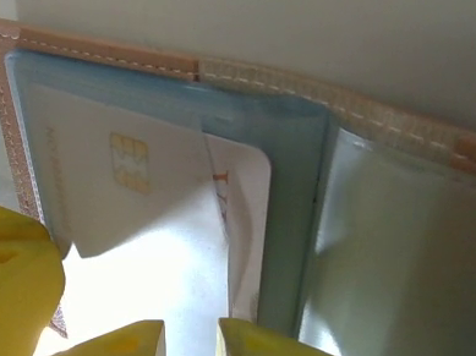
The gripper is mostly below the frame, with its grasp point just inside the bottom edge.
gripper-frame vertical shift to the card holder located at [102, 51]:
5 centimetres up
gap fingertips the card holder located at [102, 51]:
6 centimetres
